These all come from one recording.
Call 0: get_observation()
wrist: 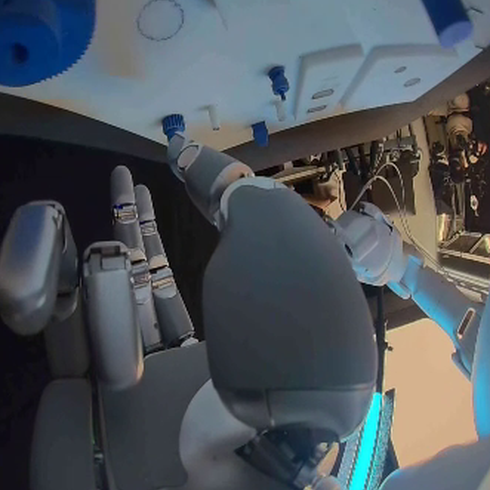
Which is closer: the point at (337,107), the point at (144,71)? The point at (144,71)
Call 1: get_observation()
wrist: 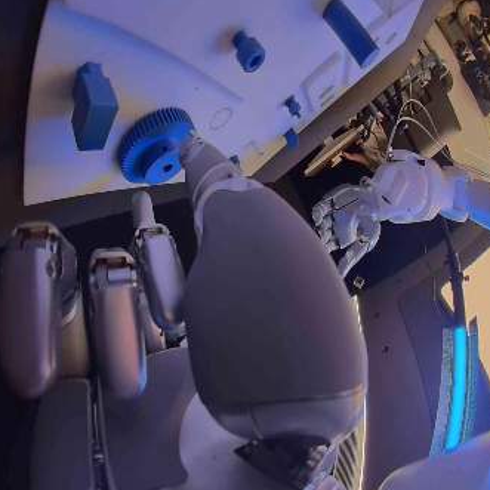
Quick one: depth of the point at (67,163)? Around 8.3 cm
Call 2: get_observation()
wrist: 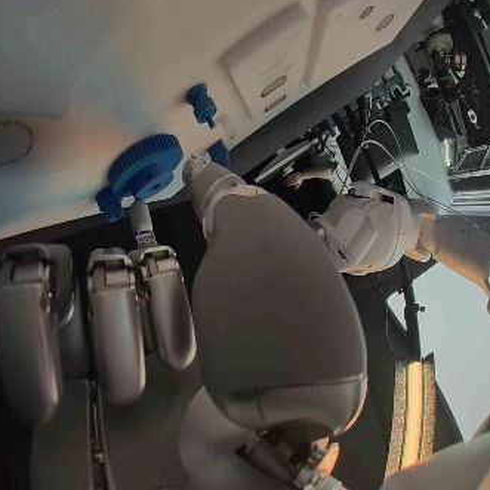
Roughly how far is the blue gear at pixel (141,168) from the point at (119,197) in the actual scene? Around 3.7 cm
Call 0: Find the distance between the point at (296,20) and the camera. Around 9.0 cm
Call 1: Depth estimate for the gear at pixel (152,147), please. Around 11.3 cm
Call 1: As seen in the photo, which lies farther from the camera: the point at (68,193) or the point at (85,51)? The point at (68,193)
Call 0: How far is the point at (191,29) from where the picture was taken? Around 8.0 cm
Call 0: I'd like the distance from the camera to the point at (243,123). Around 24.0 cm
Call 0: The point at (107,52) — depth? Around 7.0 cm
